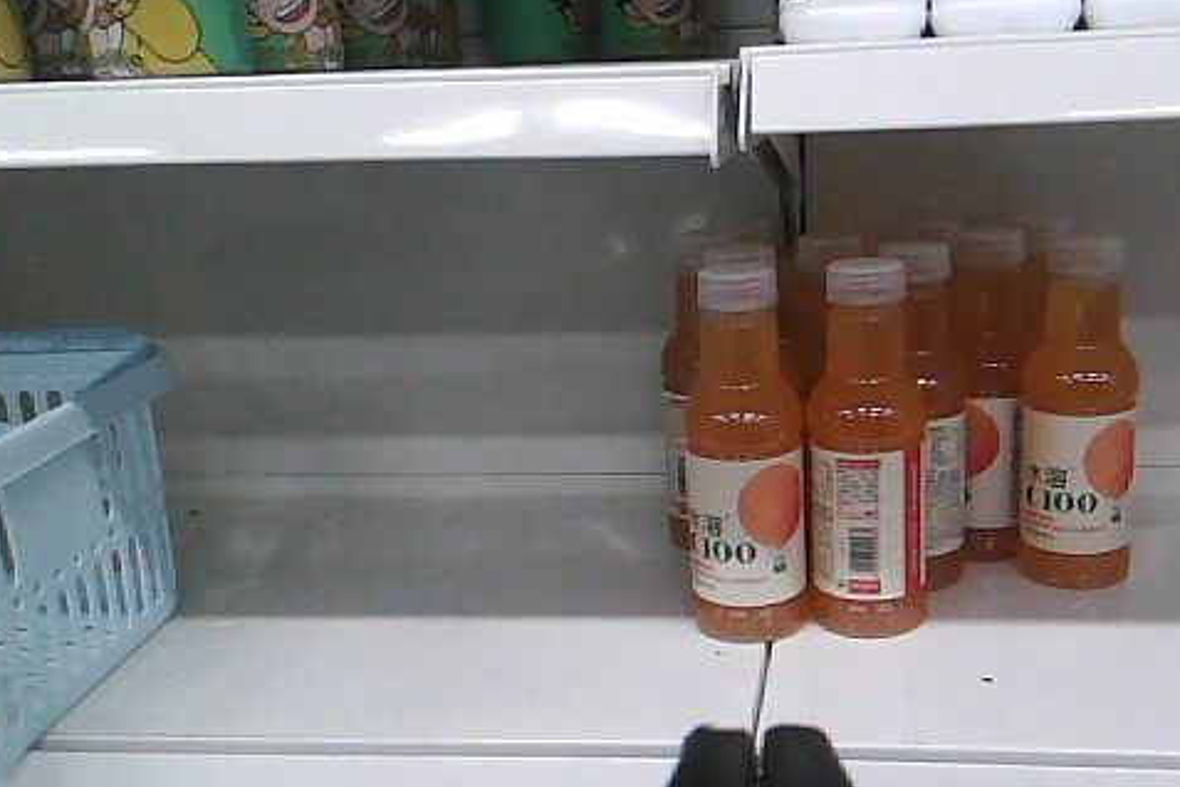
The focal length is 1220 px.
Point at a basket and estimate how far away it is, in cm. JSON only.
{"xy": [70, 543], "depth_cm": 60.2}
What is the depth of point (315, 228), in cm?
84.9
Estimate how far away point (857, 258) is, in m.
0.68
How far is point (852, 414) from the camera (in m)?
0.62
